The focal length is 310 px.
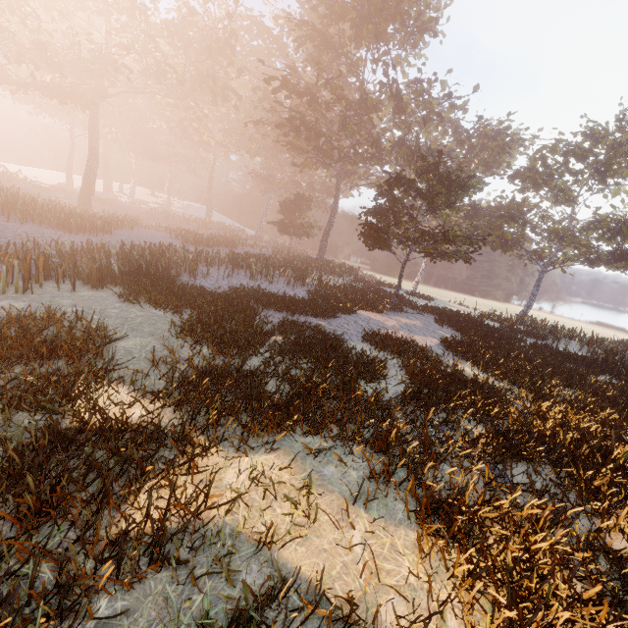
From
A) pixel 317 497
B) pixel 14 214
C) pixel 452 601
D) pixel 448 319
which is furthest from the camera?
pixel 14 214

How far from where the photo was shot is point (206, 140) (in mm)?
48969

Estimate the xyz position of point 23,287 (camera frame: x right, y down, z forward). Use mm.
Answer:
(-8810, -787, 9508)

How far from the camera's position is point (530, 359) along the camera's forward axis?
13648mm

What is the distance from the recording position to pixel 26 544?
122 inches

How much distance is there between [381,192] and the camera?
60.8ft

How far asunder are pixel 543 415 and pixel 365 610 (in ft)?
24.1

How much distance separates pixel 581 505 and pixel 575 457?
1306 millimetres

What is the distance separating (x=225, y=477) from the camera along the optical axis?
4.38m

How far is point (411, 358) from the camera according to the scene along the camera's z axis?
1051 cm

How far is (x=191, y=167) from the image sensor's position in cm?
5862

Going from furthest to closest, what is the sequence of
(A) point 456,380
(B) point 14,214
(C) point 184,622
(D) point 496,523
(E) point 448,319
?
(B) point 14,214 > (E) point 448,319 > (A) point 456,380 > (D) point 496,523 > (C) point 184,622

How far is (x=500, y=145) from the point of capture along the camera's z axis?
32.8 m

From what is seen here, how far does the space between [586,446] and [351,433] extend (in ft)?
17.9

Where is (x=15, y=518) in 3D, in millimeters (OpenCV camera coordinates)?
(-2955, 2023, 3105)

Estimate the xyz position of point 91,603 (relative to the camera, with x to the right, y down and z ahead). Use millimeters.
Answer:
(-1945, 2538, 2748)

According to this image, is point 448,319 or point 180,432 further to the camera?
point 448,319

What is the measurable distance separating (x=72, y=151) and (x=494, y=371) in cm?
6603

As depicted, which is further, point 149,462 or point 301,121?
point 301,121

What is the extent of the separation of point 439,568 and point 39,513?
447cm

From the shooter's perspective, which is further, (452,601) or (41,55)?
(41,55)

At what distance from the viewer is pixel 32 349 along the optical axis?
621 centimetres

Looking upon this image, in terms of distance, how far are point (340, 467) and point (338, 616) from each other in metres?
2.13
